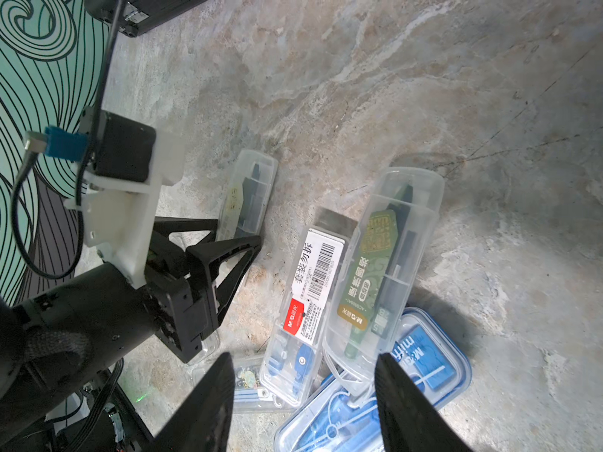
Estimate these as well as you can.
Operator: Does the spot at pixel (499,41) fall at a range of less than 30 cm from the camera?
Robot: yes
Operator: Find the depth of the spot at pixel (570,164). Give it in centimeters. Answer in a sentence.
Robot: Looking through the camera, the spot at pixel (570,164) is about 13.8 cm away.
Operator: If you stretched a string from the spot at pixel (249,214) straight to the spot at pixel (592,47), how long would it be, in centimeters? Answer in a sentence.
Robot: As the crow flies, the spot at pixel (249,214) to the spot at pixel (592,47) is 24.9 cm.
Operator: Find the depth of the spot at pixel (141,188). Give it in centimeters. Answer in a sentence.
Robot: The spot at pixel (141,188) appears at a camera distance of 14.8 cm.
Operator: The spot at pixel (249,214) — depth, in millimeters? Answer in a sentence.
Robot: Looking through the camera, the spot at pixel (249,214) is about 251 mm away.
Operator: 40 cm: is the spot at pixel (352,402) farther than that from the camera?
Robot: no
